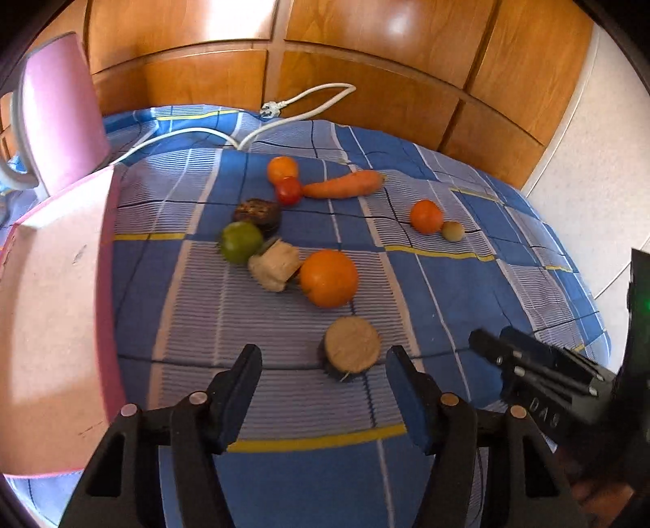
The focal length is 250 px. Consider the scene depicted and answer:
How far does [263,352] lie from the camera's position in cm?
14.6

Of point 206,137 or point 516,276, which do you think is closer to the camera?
point 516,276

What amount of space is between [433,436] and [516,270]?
31.3 centimetres

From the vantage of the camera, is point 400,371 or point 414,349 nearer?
point 400,371

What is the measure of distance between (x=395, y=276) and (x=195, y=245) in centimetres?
17.0

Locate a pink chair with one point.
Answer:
(61,106)

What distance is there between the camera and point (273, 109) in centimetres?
34.9

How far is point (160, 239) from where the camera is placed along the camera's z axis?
17.8 centimetres

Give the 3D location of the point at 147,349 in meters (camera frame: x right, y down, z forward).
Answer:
(-0.111, 0.042, 0.125)

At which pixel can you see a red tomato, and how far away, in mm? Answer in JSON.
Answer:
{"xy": [289, 191], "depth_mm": 227}

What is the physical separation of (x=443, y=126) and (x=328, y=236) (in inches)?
17.19

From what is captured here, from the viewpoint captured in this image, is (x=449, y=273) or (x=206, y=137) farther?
(x=206, y=137)

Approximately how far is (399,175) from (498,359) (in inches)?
11.11

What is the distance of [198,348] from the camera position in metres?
0.136

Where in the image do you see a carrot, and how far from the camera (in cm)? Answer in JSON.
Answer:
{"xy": [345, 185], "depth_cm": 25.4}

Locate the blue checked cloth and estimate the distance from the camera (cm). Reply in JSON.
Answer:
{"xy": [406, 305], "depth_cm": 19.1}

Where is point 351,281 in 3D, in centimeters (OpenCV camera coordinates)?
(1.9, -0.1, 16.2)

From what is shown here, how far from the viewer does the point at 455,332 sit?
183mm

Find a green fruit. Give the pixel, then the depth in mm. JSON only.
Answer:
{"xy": [241, 243], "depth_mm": 167}

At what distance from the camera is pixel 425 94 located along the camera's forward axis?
1.167 ft

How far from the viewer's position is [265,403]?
0.416ft

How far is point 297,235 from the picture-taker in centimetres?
21.6

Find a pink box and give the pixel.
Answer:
(53, 309)
